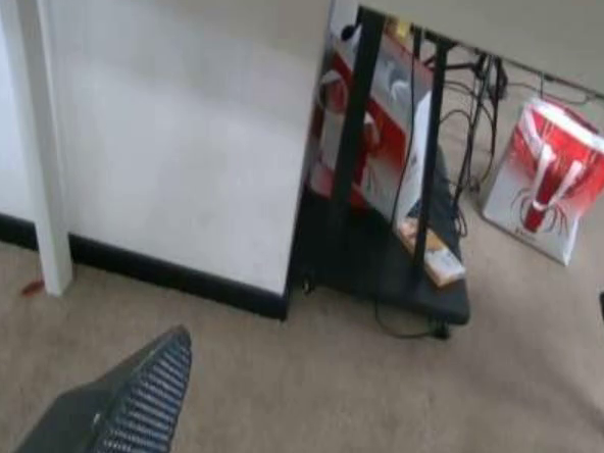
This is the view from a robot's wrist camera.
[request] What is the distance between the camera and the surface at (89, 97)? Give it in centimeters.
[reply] 89 centimeters
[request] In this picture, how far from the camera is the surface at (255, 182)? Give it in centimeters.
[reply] 92 centimeters
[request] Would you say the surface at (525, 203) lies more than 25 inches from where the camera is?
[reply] yes
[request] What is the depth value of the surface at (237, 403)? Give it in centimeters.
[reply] 88 centimeters
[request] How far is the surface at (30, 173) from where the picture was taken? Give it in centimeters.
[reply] 86 centimeters
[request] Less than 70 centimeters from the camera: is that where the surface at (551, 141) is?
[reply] no
